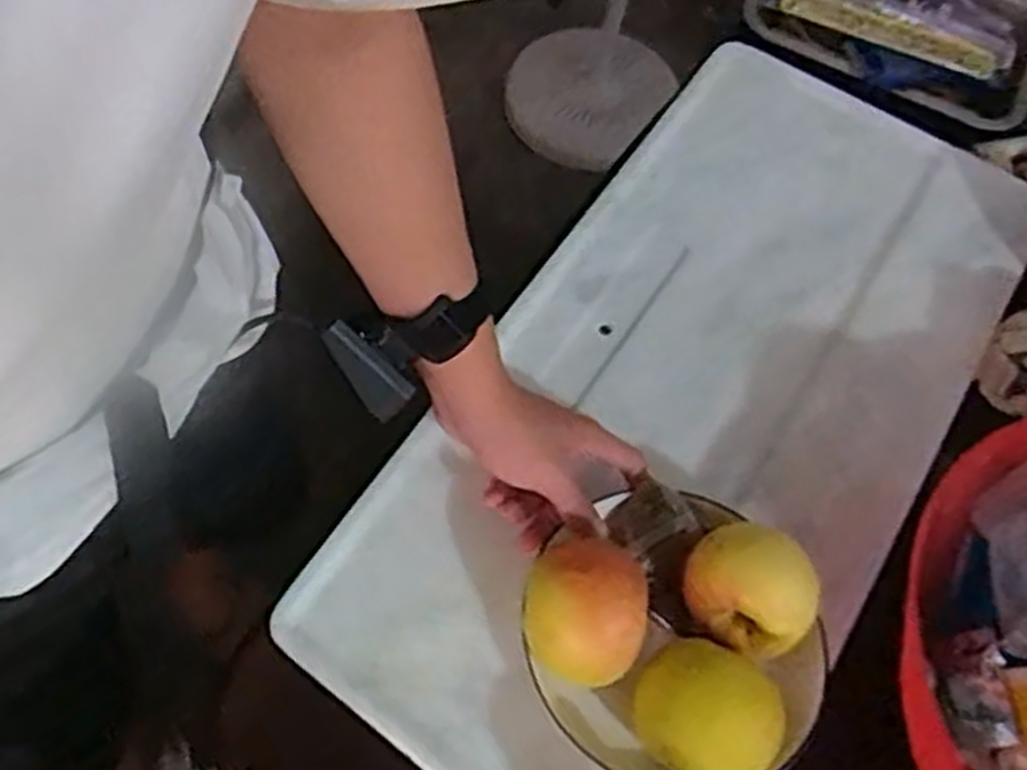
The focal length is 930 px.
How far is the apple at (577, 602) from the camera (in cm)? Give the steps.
Edges: (587, 534), (587, 689)
Real size: about 8.9 cm
Size in the image = 689 - 534 = 155 px
Distance from the camera = focal length * real size / size in the image = 930 * 8.9 / 155 = 53.4 cm
